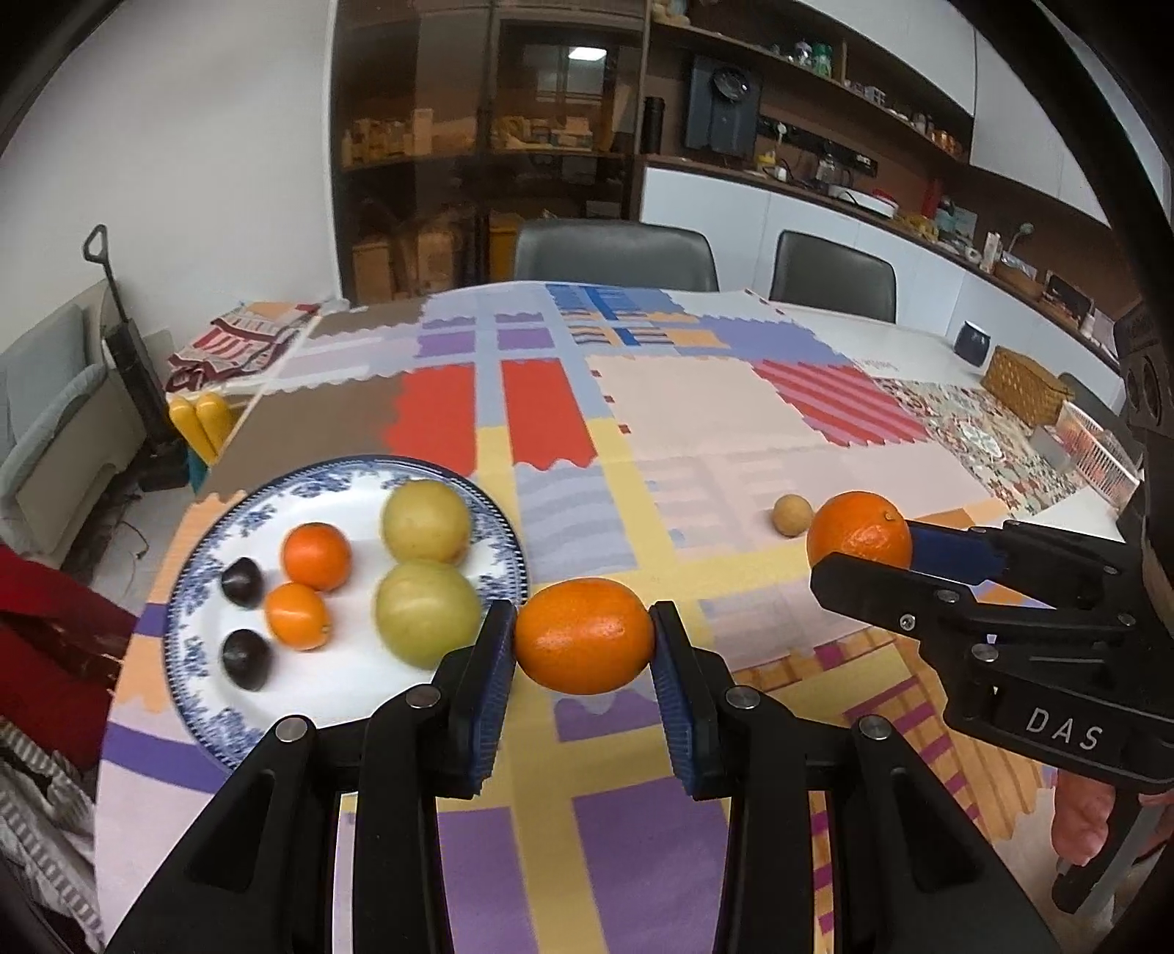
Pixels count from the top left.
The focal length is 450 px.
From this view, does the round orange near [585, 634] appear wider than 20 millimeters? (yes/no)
yes
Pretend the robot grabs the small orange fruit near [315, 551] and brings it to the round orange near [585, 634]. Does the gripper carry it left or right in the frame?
right
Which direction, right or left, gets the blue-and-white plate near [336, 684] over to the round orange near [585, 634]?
right
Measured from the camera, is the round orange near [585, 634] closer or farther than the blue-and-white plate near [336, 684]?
closer
